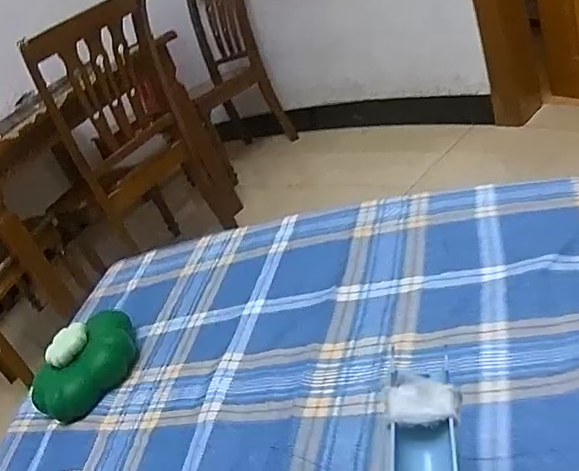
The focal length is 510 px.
Would you say the spot at (x=472, y=41) or the spot at (x=236, y=46) is farther from the camera?
A. the spot at (x=236, y=46) B. the spot at (x=472, y=41)
-> A. the spot at (x=236, y=46)
Need to know if the spot at (x=216, y=139) is further from the camera than the spot at (x=290, y=368).
A. No B. Yes
-> B. Yes
What is the true 3D distance from the spot at (x=472, y=41) to the spot at (x=290, y=368)?
A. 5.7 feet B. 9.4 feet
-> A. 5.7 feet
How far is the spot at (x=149, y=241) from where the picture was taken?
A. 2.2 feet B. 6.8 feet C. 3.9 feet
-> B. 6.8 feet
Please report the distance between the lens and the spot at (x=536, y=26).
A. 3.5 feet B. 6.0 feet
-> B. 6.0 feet
How far back from the lens is the spot at (x=285, y=184)?
A. 0.8 feet B. 6.7 feet C. 3.3 feet D. 1.6 feet
-> B. 6.7 feet
Next, the distance between the spot at (x=285, y=184) and the spot at (x=216, y=139).
A. 0.9 feet B. 1.3 feet
-> B. 1.3 feet
